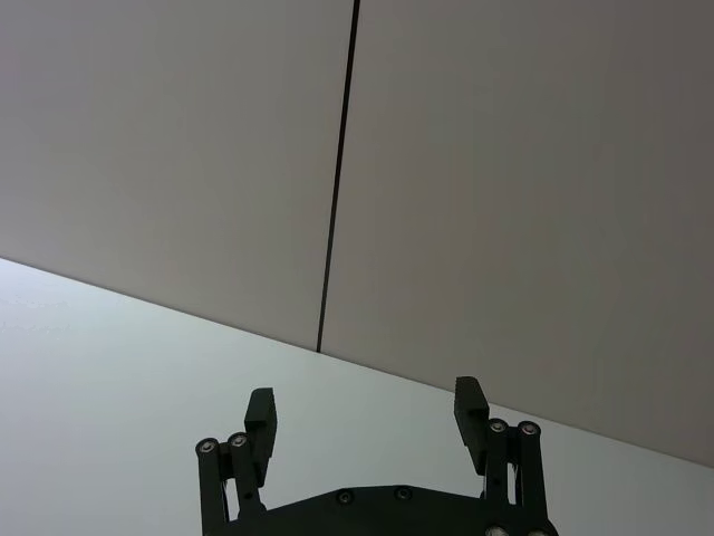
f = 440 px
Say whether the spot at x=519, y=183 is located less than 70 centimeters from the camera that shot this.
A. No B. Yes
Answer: B.
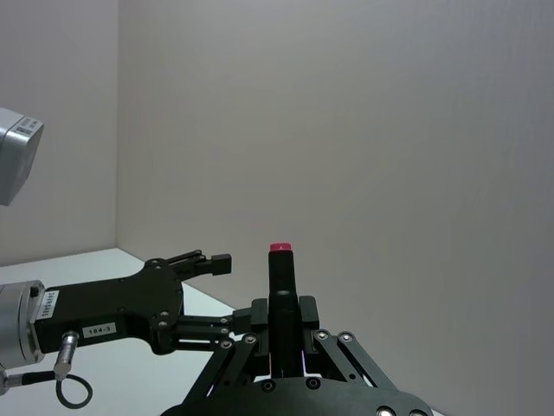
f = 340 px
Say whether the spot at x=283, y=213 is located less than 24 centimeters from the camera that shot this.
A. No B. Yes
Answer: A.
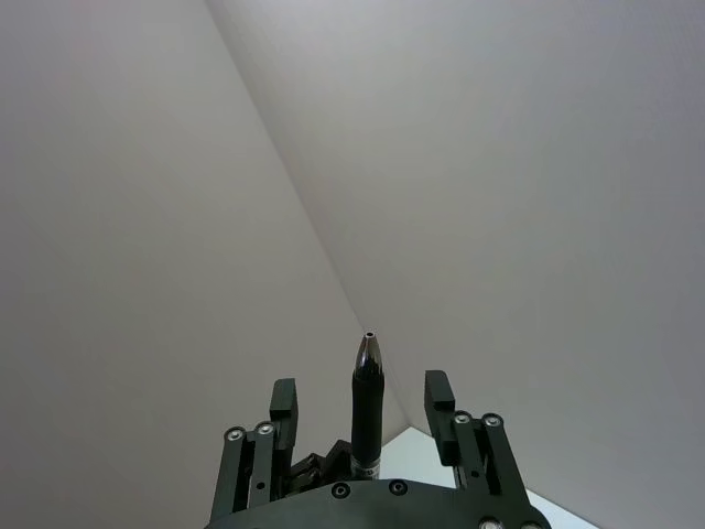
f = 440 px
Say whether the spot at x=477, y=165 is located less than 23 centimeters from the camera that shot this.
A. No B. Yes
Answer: A.
